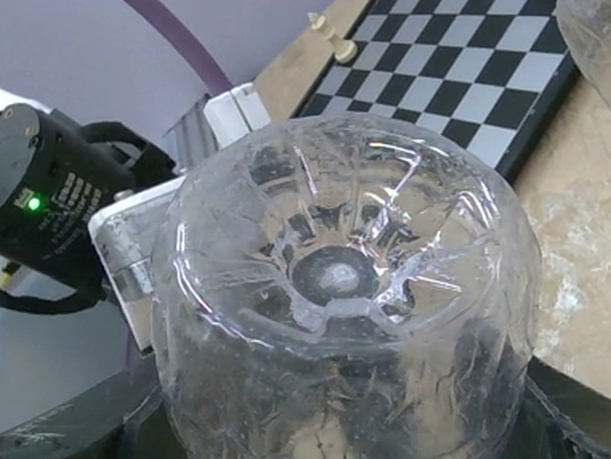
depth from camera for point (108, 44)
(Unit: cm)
85.8 centimetres.
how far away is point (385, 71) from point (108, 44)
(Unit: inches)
16.7 inches.
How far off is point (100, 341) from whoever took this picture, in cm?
79.4 centimetres.
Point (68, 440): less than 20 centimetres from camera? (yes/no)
Yes.
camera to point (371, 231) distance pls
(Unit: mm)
106 millimetres.
